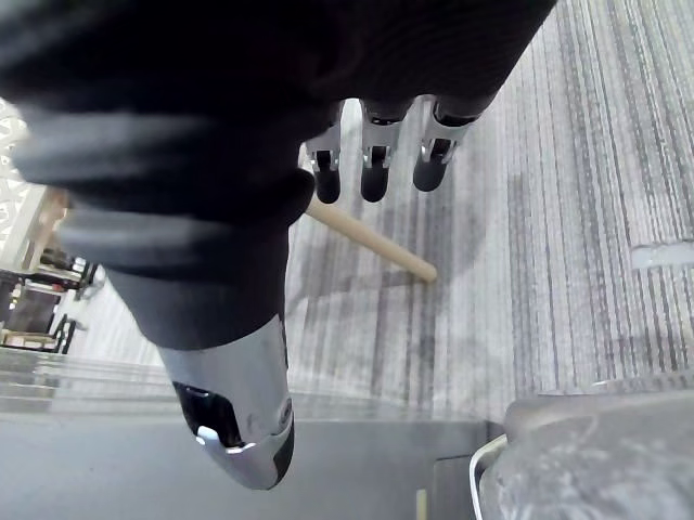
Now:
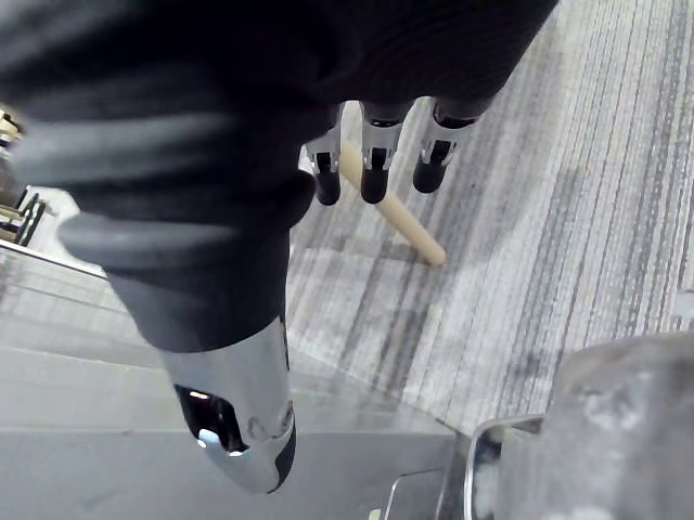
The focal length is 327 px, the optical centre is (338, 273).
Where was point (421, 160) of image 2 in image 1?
on the gripper
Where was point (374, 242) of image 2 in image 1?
[375, 275]
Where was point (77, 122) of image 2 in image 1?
on the gripper
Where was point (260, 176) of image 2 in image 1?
on the gripper
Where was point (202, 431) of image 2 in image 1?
on the gripper
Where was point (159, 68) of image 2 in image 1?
on the gripper
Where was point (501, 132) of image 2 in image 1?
[454, 161]
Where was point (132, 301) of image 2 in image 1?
on the gripper
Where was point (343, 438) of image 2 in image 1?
[381, 437]
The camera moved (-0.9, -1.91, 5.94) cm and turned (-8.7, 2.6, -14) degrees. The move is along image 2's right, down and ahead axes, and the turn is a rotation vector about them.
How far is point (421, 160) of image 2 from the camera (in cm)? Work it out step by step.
In image 1: it moves with the camera, so can't triangulate
Depth by eye ≈ 16.4 cm
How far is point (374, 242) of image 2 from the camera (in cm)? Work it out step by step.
In image 1: (375, 275)
Lens distortion: small
Corrected for the turn = (375, 275) rotated by (8.7, -2.6, 14) degrees = (365, 233)
Shift in x = 365 - 374 = -9 px, too small to triangulate
Depth by eye ≈ 46.8 cm
